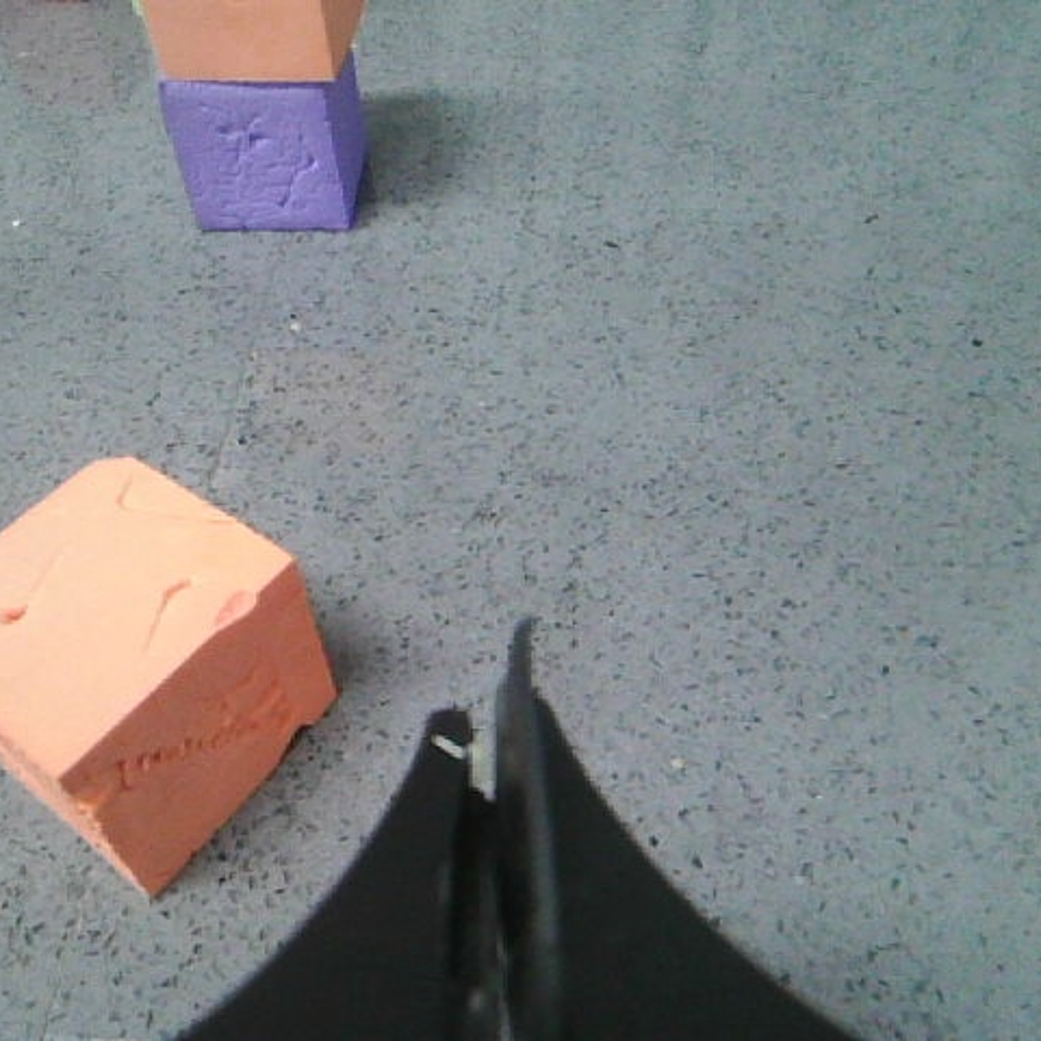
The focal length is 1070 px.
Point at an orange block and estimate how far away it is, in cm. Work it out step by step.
Position in the image: (246, 42)
Endpoints: (152, 41), (352, 41)
Span in the image = 352 − 152 = 200 px
True span ≈ 6.6 cm
Distance from the camera = focal length × true span ÷ span in the image = 1070 × 6.6 ÷ 200 = 35.3 cm
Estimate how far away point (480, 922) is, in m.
0.09
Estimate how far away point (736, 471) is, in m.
0.31
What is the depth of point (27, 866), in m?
0.25
